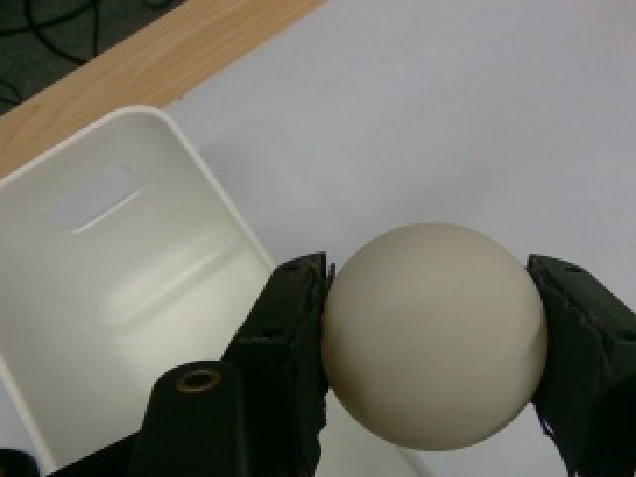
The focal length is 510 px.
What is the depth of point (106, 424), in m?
0.22
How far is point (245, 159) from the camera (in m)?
0.30
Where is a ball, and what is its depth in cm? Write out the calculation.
Position in the image: (432, 319)
Edges: (322, 337), (546, 337)
Size in the image = 546 - 322 = 224 px
True size ≈ 3.9 cm
Distance from the camera = focal length * true size / size in the image = 510 * 3.9 / 224 = 8.9 cm
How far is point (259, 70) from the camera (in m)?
0.33
